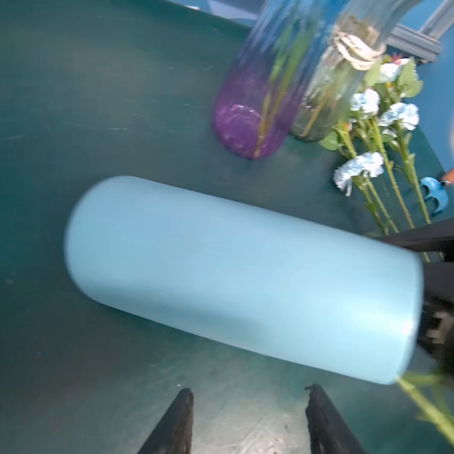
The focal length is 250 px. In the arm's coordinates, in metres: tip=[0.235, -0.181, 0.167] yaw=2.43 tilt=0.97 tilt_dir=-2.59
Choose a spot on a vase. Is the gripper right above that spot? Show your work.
Vase: pixel (238, 275)
Going straight down, the gripper lands at: (179, 378)
Offset right in the image ≈ 0.002 m
Offset up in the image ≈ 0.048 m
Image right, in the arm's axes = (cos(yaw), sin(yaw)) = (cos(2.43), sin(2.43)) = (-0.757, 0.653)
Image up, in the arm's axes = (-sin(yaw), cos(yaw)) = (-0.653, -0.757)
Move = offset right × image right + offset up × image up = 0.002 × (-0.757, 0.653) + 0.048 × (-0.653, -0.757) = (-0.033, -0.035) m
Target = tip + move = (0.235, -0.181) + (-0.033, -0.035) = (0.202, -0.216) m
Length of the move = √((-0.033)² + (-0.035)²) = 0.048 m
Lined up (within 0.02 m)? 0.048 ≥ 0.02, so no
